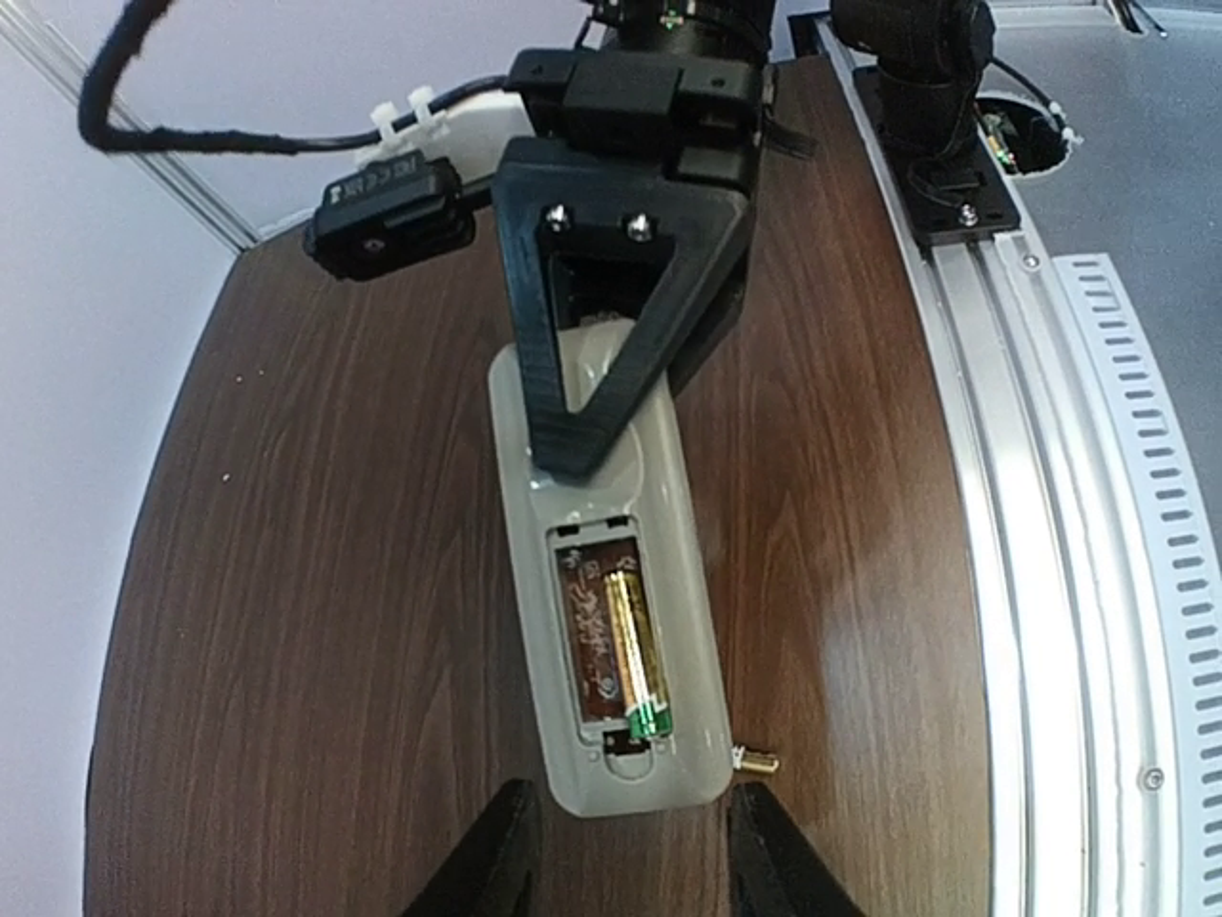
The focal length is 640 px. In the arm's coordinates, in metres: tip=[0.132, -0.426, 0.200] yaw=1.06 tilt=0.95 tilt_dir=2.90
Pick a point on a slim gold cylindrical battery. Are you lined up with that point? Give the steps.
Slim gold cylindrical battery: pixel (646, 698)
Going straight down, the gripper lands at: (721, 799)
Offset right in the image ≈ -0.015 m
Offset up in the image ≈ 0.025 m
Image right, in the arm's axes = (cos(yaw), sin(yaw)) = (cos(1.06), sin(1.06)) = (0.489, 0.872)
Image up, in the arm's axes = (-sin(yaw), cos(yaw)) = (-0.872, 0.489)
Move = offset right × image right + offset up × image up = -0.015 × (0.489, 0.872) + 0.025 × (-0.872, 0.489) = (-0.029, -0.001) m
Goal = tip + move = (0.132, -0.426) + (-0.029, -0.001) = (0.103, -0.427) m
Length of the move = √((-0.029)² + (-0.001)²) = 0.029 m
Lined up (within 0.02 m)? 0.029 ≥ 0.02, so no
